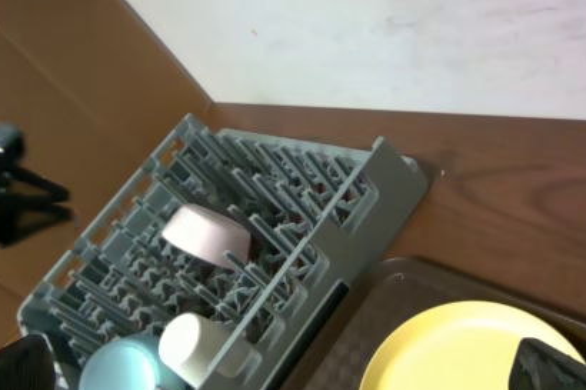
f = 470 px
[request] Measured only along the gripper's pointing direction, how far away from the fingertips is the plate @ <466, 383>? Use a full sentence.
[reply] For the fingertips to be even with the plate @ <466, 383>, the arm must advance 218 millimeters.
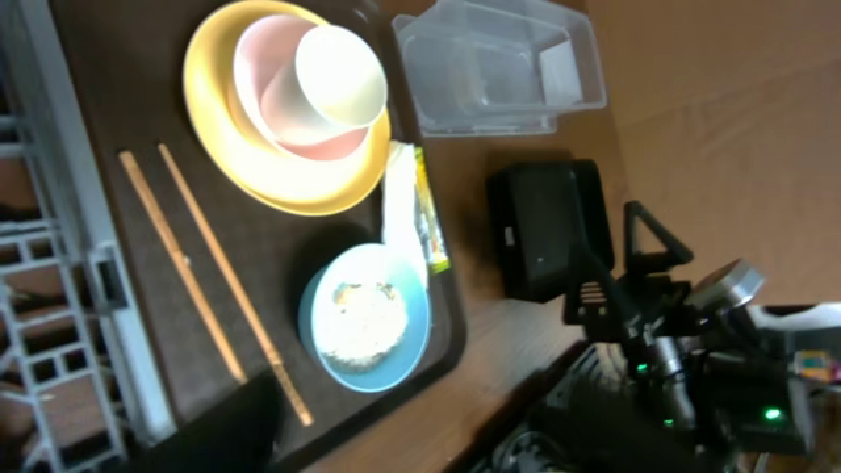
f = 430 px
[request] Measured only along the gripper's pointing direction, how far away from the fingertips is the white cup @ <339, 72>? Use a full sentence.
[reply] For the fingertips to be even with the white cup @ <339, 72>, the arm must advance 259 millimeters.
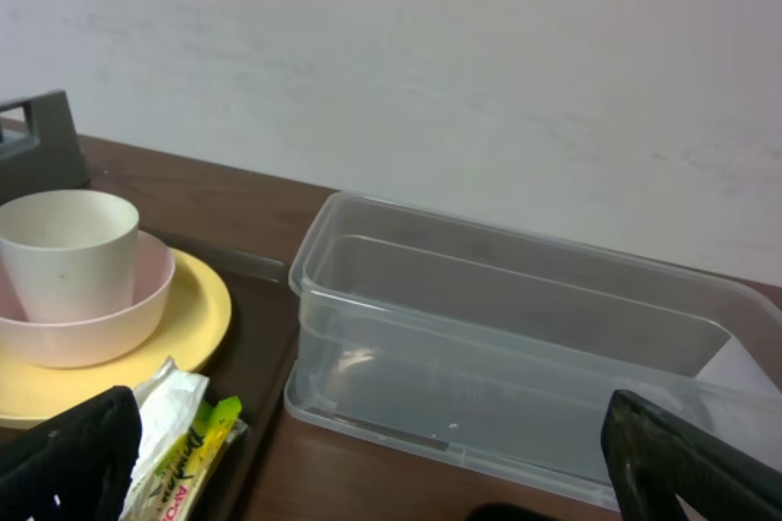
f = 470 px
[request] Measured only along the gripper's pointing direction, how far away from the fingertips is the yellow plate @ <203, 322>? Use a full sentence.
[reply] For the fingertips to be even with the yellow plate @ <203, 322>, the arm must advance 220 millimeters.
